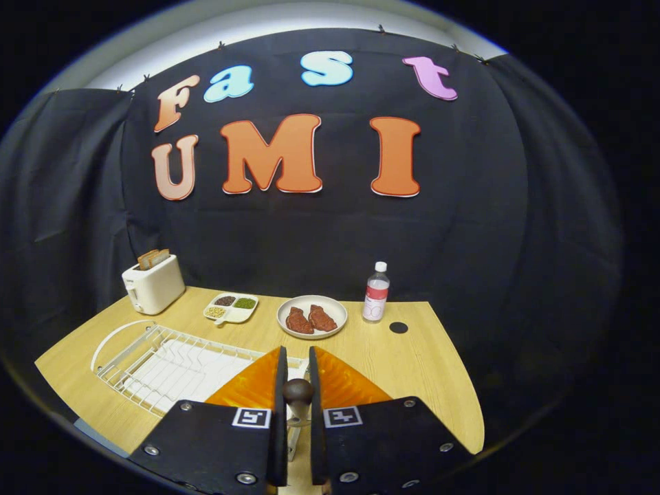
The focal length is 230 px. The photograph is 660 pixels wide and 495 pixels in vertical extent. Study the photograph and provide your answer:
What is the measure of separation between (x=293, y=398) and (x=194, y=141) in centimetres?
91.9

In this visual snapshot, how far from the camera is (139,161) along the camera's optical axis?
687 mm

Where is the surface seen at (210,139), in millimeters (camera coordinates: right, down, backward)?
(-412, -457, -640)

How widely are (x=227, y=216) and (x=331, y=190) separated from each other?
37.9cm

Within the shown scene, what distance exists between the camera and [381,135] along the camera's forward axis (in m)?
0.588

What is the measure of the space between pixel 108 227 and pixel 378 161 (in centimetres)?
119.1

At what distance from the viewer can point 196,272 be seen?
847 millimetres

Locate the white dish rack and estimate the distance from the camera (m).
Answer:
(158, 364), 0.324 m

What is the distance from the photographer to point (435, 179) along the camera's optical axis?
0.617 metres

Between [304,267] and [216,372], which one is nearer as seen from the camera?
[216,372]

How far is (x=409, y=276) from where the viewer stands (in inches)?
28.80

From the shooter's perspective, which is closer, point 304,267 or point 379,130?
point 379,130

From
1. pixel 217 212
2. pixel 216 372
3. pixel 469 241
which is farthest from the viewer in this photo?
pixel 217 212

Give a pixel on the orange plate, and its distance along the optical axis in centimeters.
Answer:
(245,390), 7.7 centimeters

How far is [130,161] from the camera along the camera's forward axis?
0.684 m

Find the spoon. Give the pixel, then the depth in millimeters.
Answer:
[298,392], 80 millimeters

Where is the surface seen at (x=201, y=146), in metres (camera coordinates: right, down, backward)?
(-0.451, -0.440, -0.650)

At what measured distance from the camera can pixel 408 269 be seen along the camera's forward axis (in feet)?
2.376

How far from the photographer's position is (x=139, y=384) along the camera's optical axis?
24.4 cm

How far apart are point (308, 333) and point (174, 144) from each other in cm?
92.9
